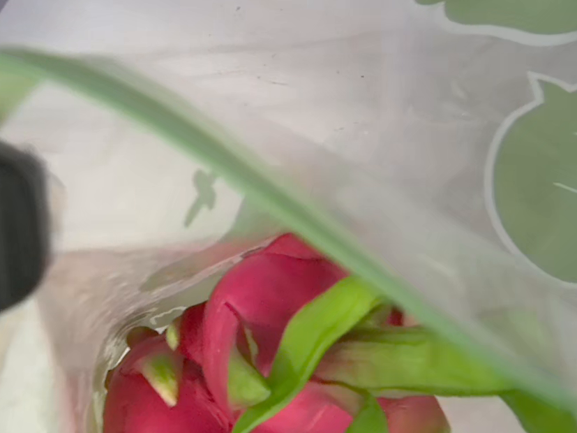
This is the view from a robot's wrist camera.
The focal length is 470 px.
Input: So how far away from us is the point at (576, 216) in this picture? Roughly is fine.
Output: About 27 cm.
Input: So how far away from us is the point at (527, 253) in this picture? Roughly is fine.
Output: About 27 cm.
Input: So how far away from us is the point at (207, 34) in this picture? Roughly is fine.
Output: About 46 cm.
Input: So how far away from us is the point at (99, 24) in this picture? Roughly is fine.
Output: About 50 cm.
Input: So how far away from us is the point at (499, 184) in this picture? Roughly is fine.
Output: About 27 cm.
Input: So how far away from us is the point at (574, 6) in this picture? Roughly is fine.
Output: About 29 cm.
